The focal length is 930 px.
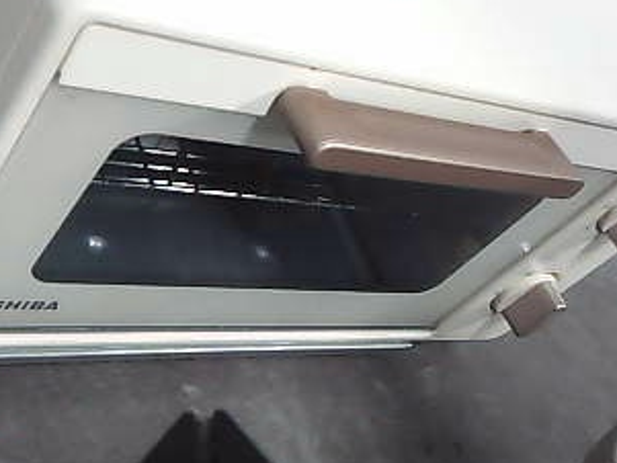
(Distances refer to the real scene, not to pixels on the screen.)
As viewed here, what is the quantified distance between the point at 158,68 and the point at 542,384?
1.423 ft

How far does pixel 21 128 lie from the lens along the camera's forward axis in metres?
0.262

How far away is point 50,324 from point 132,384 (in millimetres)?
68

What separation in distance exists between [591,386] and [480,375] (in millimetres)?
106

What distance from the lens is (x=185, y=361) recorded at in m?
0.458

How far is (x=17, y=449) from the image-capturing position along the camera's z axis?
0.374 m

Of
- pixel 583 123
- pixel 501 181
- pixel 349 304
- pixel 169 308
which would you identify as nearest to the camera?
pixel 501 181

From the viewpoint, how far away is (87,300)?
36.8 cm

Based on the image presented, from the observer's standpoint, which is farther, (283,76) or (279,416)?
(279,416)

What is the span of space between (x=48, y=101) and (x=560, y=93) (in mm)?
198

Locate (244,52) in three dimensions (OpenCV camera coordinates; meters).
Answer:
(-0.018, -0.052, 0.267)

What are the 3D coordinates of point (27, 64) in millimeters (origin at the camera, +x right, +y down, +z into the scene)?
(-76, -46, 247)

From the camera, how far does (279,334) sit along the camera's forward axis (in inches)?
18.31

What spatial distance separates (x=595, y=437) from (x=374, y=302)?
22.9 centimetres

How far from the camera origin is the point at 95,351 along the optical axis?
0.406 meters

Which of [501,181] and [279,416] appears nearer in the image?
[501,181]

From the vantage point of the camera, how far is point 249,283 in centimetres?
41.3

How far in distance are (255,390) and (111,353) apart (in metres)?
0.088

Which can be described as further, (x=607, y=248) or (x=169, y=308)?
(x=607, y=248)

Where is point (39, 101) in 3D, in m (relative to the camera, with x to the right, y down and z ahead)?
(-0.075, -0.037, 0.256)

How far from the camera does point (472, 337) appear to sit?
550mm

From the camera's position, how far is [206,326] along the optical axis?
43.3cm

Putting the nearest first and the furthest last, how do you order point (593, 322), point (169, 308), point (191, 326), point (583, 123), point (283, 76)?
point (283, 76) < point (583, 123) < point (169, 308) < point (191, 326) < point (593, 322)
